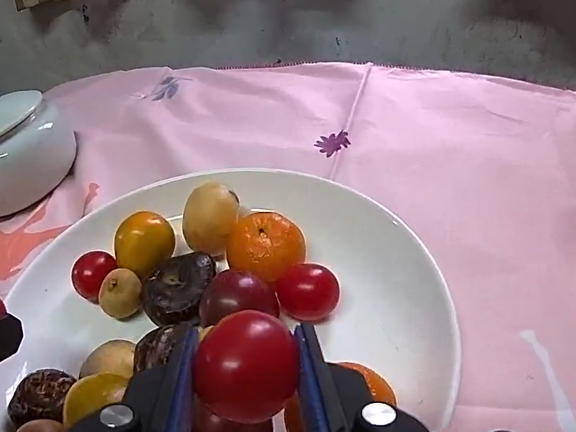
**Question:** Could you check which is nearer to the camera, the white ceramic jar or the white plate?
**Answer:** the white plate

**Question:** How far off is the red tomato @ x=245, y=364 from the white plate @ x=394, y=320 (cm)?
**Answer:** roughly 13.1 centimeters

**Question:** Give your best guess for how wide the red tomato @ x=245, y=364 is. (Unit: cm)
**Answer:** roughly 3.0 centimeters

